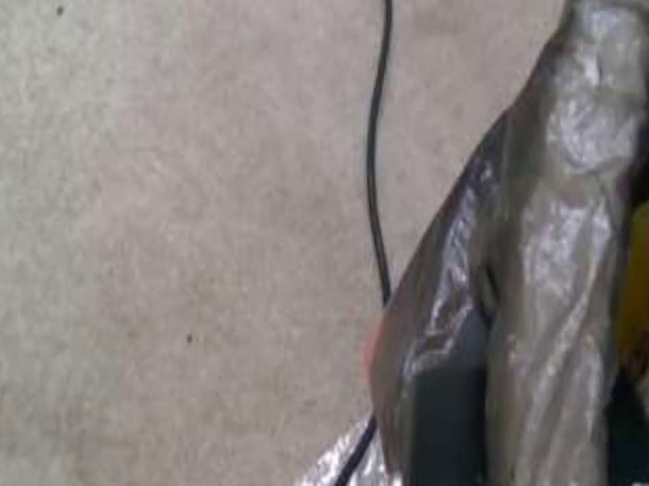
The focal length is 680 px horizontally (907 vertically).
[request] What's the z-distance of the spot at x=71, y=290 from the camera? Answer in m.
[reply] 0.467 m
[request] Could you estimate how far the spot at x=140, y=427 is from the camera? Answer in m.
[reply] 0.431 m
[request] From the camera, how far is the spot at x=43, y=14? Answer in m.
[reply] 0.564 m
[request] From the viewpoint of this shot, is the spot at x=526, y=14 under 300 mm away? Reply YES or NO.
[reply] NO
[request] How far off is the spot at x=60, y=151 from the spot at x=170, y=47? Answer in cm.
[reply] 10.2 cm
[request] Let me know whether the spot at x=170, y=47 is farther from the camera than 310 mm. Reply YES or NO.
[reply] YES
